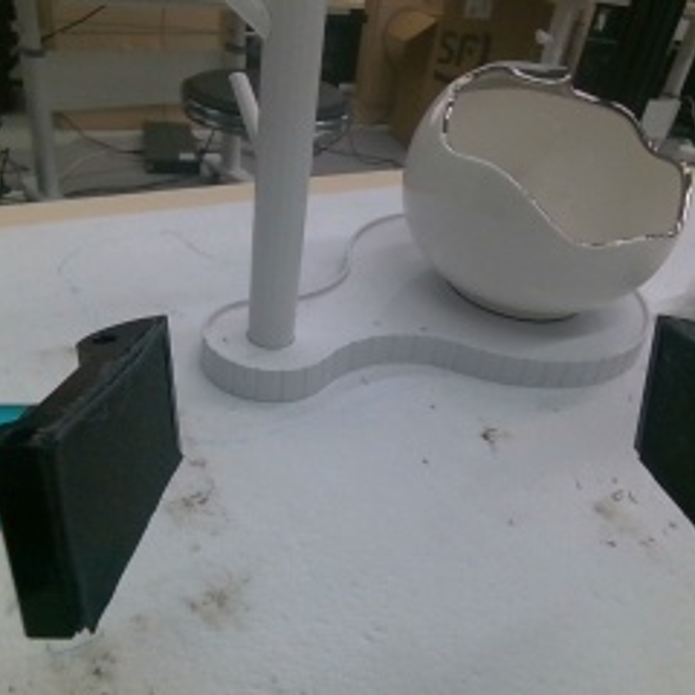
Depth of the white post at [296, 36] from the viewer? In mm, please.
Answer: Its depth is about 203 mm.
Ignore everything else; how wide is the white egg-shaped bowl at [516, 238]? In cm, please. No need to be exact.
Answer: Best guess: 12 cm.
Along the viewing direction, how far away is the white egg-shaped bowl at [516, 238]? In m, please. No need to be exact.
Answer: It's 0.27 m away.
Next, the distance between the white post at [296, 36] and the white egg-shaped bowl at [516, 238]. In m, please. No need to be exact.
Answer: It's about 0.12 m.
